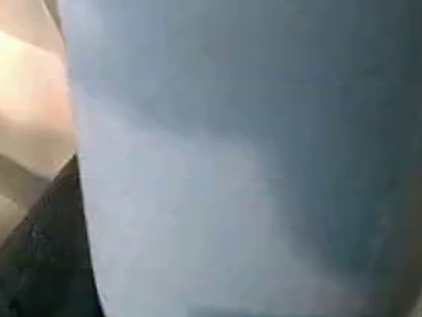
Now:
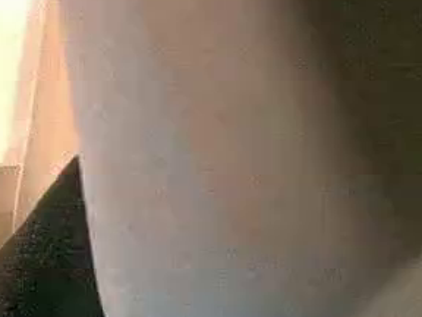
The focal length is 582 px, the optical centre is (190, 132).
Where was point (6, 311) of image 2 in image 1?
on the gripper
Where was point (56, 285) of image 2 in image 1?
on the gripper
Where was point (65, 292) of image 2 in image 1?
on the gripper
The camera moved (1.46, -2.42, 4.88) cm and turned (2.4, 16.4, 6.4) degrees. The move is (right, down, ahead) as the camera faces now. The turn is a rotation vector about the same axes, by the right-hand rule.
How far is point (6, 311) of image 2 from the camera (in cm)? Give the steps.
Same point in image 1: it moves with the camera, so can't triangulate
Depth by eye: about 6.7 cm
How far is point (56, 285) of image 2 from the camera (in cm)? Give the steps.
Same point in image 1: it moves with the camera, so can't triangulate
Depth by eye: about 7.1 cm
